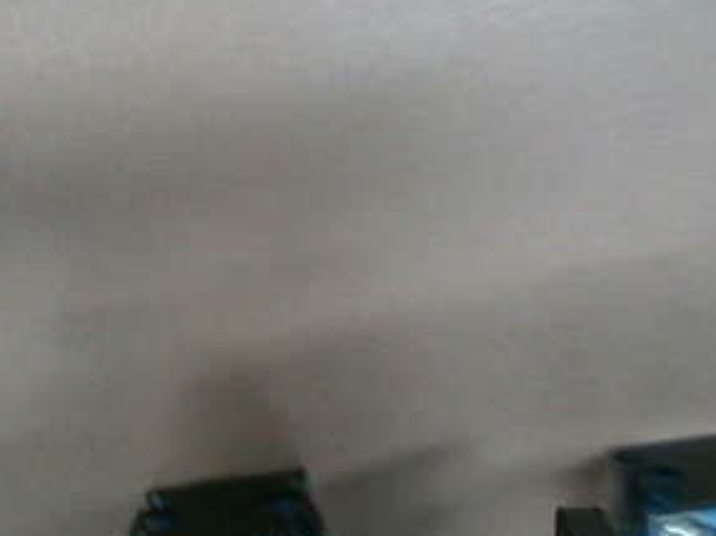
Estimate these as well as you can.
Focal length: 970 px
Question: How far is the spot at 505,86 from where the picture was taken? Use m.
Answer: 0.169 meters

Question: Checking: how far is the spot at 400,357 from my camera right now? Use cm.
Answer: 18.1 centimeters

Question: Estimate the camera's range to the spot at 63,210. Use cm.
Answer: 17.2 centimeters

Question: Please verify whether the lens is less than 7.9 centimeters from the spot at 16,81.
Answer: nope

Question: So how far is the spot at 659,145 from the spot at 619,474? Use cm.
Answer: 6.2 centimeters

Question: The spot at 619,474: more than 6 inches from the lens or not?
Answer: yep

